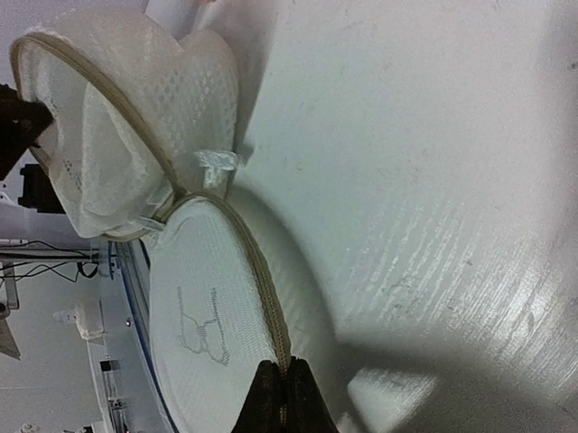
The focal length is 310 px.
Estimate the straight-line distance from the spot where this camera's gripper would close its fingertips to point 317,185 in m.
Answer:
0.063

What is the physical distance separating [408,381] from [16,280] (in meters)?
0.918

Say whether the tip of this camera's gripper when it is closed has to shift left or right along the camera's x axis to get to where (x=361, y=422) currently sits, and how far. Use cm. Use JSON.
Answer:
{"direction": "right", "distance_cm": 2.4}

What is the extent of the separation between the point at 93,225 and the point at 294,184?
0.111m

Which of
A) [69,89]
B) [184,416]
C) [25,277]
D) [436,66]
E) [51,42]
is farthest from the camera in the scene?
[25,277]

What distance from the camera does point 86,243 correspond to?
0.665 metres

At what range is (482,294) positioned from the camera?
0.058 metres

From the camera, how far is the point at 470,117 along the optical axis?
61 millimetres

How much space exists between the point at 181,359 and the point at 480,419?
0.170m

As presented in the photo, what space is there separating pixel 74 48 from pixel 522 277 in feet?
0.563

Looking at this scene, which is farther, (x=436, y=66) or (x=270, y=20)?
(x=270, y=20)

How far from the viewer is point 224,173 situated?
14.6cm

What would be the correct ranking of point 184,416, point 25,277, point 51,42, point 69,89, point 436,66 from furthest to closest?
1. point 25,277
2. point 184,416
3. point 69,89
4. point 51,42
5. point 436,66

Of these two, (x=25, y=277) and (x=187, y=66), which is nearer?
(x=187, y=66)

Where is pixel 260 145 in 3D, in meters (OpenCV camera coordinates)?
(-0.010, -0.031, 0.131)

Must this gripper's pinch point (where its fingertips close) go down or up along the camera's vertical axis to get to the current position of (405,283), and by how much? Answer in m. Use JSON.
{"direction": "up", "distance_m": 0.034}

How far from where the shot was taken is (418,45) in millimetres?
71

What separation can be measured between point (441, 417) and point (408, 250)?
46mm

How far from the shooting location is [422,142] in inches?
2.84

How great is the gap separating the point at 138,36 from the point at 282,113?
0.256ft

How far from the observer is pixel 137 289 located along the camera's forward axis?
293 mm

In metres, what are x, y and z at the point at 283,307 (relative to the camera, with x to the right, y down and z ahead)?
(0.000, 0.034, 0.114)

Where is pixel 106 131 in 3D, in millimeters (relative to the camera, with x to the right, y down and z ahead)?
(-80, -39, 122)

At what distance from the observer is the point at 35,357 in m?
0.684

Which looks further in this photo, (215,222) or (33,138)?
(33,138)

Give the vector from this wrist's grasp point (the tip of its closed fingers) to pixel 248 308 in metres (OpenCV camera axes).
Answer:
(-0.014, -0.015, 0.025)

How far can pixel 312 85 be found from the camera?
0.105 metres
